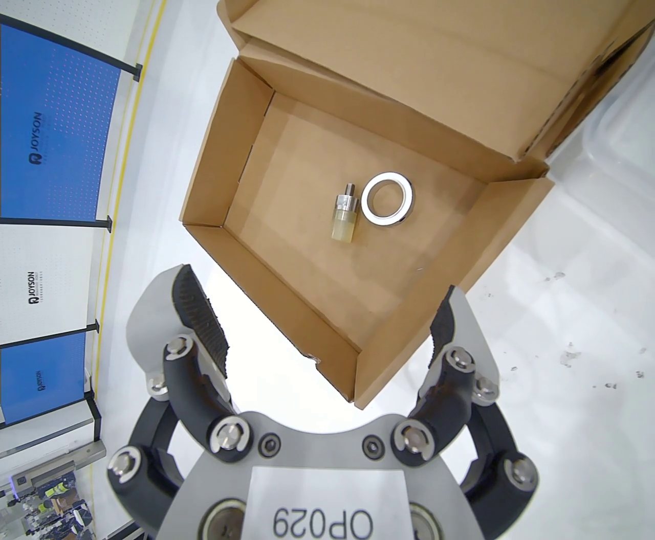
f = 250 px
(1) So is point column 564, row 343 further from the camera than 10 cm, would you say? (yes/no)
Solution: Yes
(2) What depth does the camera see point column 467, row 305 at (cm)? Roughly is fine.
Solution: It's 10 cm away.
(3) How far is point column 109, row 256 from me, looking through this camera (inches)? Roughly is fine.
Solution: Estimated at 85 in.
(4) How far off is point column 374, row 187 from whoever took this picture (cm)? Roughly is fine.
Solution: Estimated at 25 cm.
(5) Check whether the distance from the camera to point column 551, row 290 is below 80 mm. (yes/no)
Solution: No
